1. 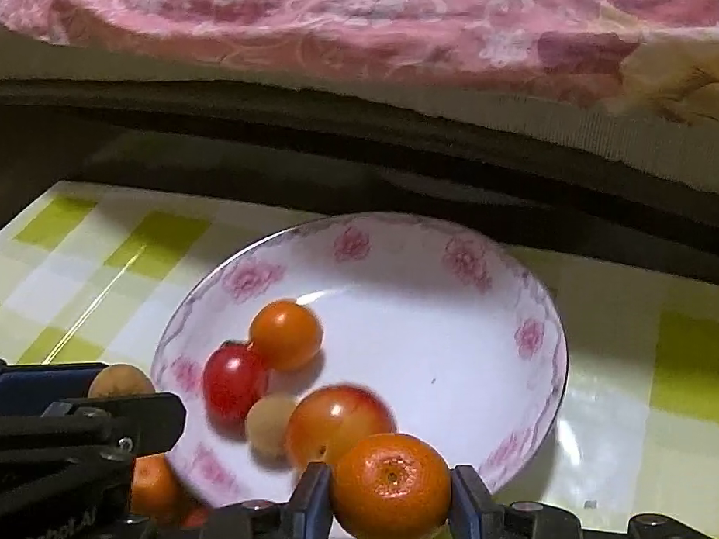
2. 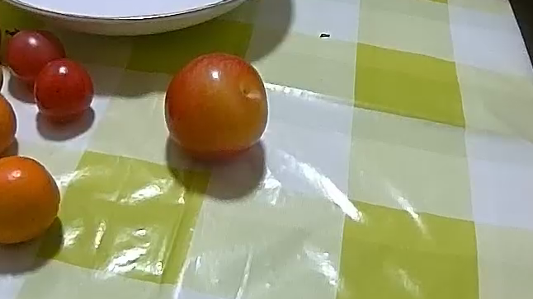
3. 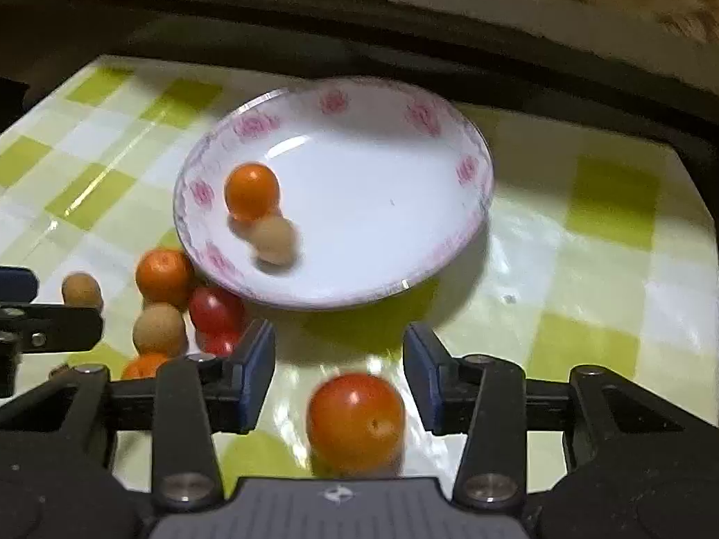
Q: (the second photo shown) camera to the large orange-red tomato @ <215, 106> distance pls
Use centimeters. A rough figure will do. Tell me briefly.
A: The camera is 24 cm from the large orange-red tomato @ <215, 106>.
